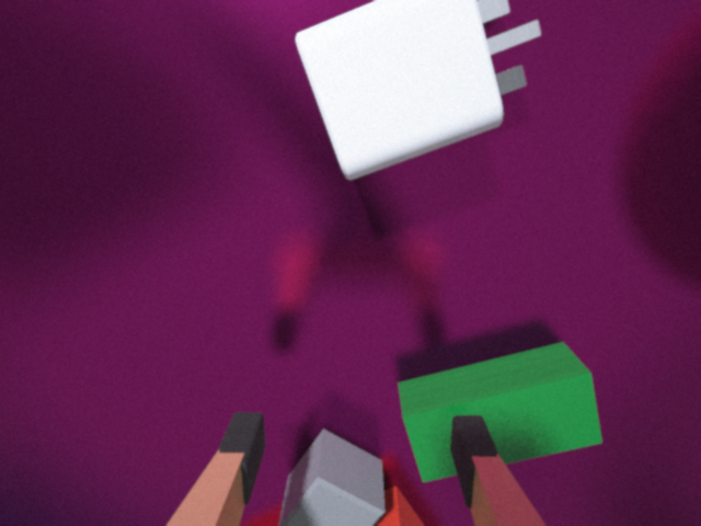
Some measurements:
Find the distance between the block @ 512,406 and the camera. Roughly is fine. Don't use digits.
seventeen centimetres
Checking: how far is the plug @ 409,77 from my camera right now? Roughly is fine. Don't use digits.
twelve centimetres
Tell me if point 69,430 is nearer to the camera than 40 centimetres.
yes
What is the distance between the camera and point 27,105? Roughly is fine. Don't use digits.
sixteen centimetres
